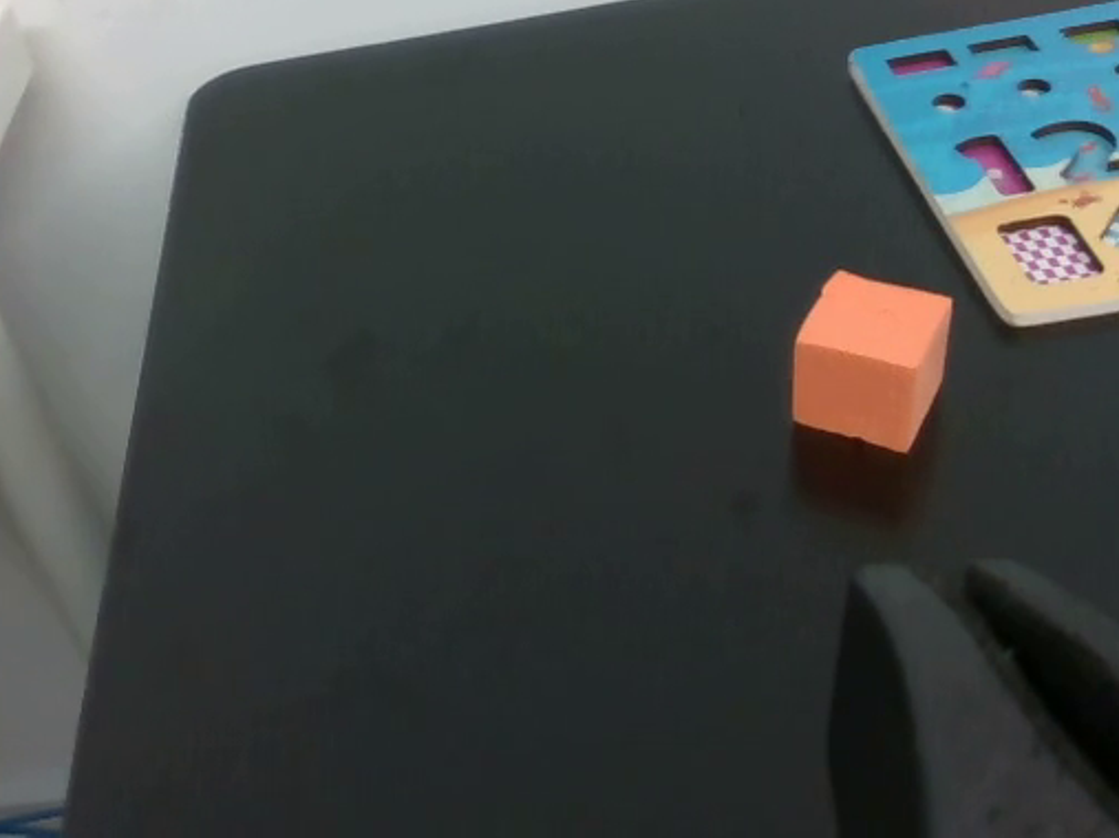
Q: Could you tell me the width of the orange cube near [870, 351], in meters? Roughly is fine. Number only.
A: 0.04
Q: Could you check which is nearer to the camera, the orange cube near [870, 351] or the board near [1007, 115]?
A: orange cube
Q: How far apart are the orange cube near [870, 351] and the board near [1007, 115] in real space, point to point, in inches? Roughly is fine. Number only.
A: 7
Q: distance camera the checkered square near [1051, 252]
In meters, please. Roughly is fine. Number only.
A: 0.43
